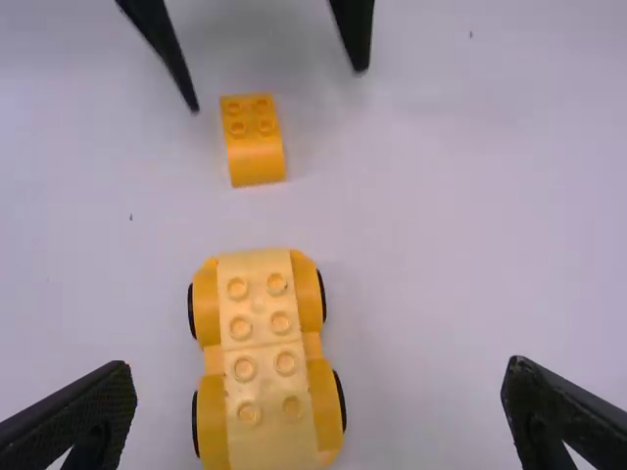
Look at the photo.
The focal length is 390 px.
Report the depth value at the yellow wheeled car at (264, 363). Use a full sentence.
The yellow wheeled car at (264, 363) sits 6 inches from the camera.
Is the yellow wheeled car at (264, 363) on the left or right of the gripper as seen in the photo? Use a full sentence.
In the photo, the yellow wheeled car at (264, 363) is found to the left of the gripper.
